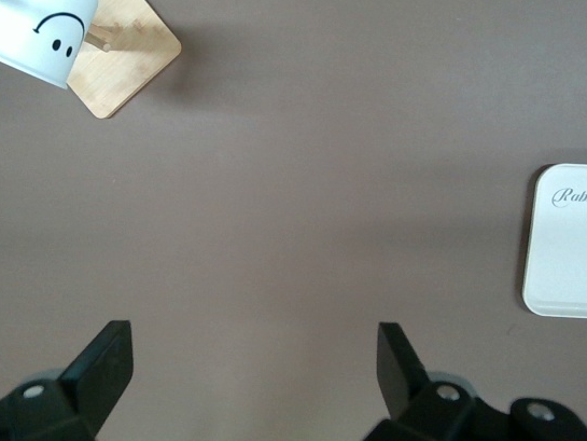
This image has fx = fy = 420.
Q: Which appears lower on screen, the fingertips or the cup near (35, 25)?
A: The fingertips
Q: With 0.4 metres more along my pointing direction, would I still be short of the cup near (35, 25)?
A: No
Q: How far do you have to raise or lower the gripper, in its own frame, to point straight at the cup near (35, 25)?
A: 0.169 metres up
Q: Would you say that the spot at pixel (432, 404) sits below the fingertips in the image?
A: Yes
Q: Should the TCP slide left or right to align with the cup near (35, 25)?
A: Left
